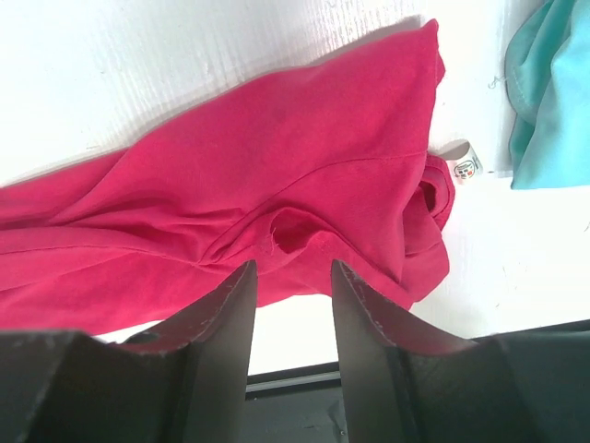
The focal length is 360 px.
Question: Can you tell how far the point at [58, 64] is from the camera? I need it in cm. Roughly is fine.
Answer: Roughly 23 cm.

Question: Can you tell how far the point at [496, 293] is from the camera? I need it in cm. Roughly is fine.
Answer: Roughly 33 cm.

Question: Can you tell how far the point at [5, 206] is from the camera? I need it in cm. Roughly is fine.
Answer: Roughly 27 cm.

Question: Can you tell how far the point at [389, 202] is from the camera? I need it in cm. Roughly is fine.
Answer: Roughly 23 cm.

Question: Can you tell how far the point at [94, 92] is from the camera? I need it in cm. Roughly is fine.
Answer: Roughly 24 cm.

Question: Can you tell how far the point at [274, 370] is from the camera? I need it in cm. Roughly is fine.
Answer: Roughly 38 cm.

